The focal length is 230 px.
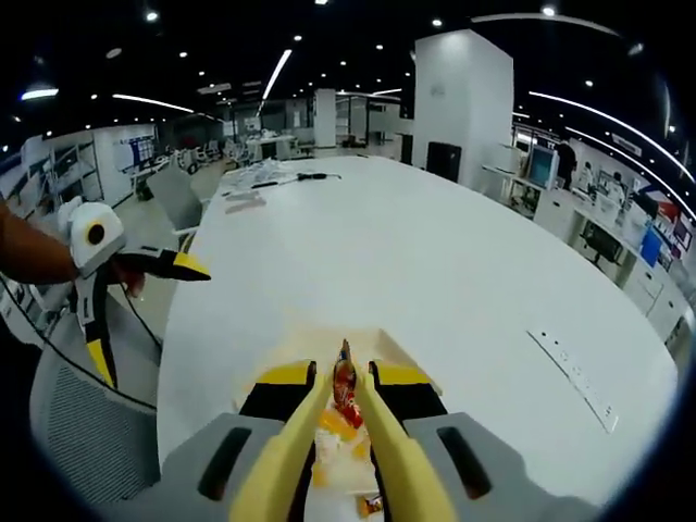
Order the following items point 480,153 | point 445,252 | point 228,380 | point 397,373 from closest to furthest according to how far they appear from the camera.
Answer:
point 397,373
point 228,380
point 445,252
point 480,153

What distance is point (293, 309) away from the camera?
354mm

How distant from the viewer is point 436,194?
882 millimetres

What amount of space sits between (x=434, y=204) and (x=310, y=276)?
564 mm

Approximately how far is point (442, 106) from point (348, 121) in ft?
13.934

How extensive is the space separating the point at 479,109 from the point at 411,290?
2.838 m

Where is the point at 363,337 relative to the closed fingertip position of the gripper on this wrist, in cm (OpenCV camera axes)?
(1.3, 4.1, 15.8)

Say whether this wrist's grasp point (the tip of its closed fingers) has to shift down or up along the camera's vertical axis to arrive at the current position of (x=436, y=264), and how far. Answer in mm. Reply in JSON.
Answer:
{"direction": "up", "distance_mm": 51}

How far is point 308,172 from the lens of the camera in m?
1.153

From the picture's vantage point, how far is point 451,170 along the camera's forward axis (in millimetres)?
2357

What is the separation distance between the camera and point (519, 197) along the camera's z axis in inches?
102.69

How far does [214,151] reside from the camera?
5.562m

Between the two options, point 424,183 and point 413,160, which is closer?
point 424,183

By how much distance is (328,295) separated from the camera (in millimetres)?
384

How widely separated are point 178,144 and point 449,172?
719.8 centimetres

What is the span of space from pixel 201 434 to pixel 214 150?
24.826 ft

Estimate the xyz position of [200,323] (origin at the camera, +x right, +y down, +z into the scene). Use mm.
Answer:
(-237, 100, 315)

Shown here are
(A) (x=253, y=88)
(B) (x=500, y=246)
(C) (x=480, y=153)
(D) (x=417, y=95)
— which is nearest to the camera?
(B) (x=500, y=246)

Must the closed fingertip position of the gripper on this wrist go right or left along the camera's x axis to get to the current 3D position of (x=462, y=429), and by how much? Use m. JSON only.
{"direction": "right", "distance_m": 0.024}

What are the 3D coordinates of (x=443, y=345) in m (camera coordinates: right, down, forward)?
(0.140, 0.118, 0.294)

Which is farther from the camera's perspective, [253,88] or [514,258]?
[253,88]

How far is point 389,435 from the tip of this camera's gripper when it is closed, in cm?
7.6

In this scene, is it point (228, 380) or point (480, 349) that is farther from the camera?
point (480, 349)

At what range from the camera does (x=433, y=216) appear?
0.670 m

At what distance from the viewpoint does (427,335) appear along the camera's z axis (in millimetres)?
311

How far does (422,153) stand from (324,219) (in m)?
2.866

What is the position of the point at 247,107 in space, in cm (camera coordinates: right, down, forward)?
(-287.6, -458.8, 519.6)
